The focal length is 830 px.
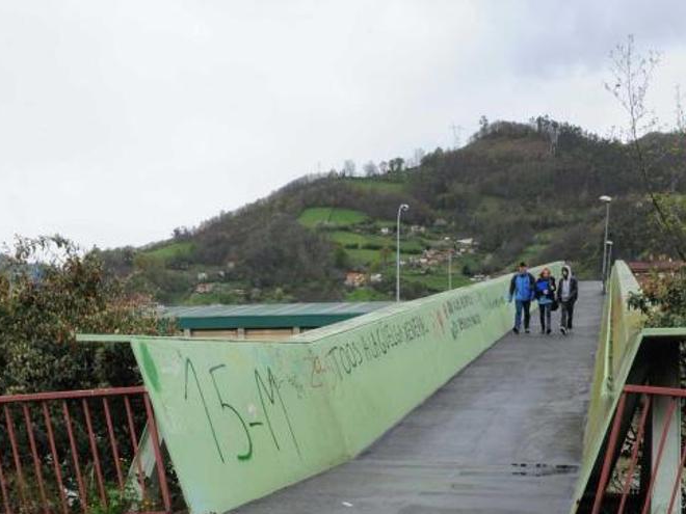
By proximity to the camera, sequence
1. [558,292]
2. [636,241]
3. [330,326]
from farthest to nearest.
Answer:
[636,241] → [558,292] → [330,326]

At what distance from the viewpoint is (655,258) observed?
9.08 metres

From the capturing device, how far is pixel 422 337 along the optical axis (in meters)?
12.9

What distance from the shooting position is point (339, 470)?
26.1 feet

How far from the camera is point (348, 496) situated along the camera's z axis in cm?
656

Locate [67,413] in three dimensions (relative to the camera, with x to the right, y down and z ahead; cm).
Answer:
(-185, 105, 566)

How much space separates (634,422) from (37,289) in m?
5.76

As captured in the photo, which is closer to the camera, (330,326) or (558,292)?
(330,326)

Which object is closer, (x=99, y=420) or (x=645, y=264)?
(x=99, y=420)

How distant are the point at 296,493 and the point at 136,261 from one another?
4544mm

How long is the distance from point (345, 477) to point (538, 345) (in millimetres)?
10915

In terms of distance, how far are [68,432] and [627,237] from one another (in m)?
69.0

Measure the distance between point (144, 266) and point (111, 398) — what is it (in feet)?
11.4

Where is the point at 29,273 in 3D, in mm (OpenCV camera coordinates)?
(-3169, 169, 8562)

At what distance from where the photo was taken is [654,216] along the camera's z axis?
14345 millimetres

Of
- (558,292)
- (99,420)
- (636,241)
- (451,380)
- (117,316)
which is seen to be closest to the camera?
(99,420)

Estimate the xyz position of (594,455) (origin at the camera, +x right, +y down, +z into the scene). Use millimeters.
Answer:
(1425, 1128, 4661)

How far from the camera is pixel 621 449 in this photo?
5.31 metres

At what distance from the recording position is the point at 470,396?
12.3 meters

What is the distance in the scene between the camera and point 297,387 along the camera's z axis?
26.0ft

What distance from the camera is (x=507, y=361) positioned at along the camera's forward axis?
15.5 m

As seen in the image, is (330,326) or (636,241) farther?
(636,241)

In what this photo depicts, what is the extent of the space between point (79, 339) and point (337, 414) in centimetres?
376
